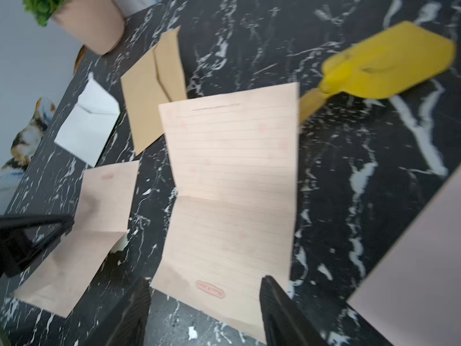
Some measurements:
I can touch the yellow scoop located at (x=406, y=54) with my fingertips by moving 6.5 inches to the right, 3.9 inches up and 4.8 inches forward.
